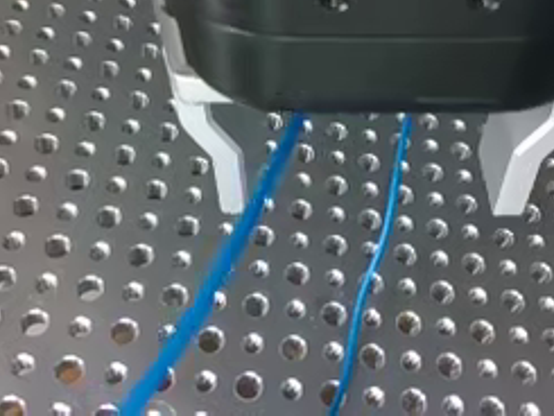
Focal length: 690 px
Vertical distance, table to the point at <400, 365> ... 0.0 cm.
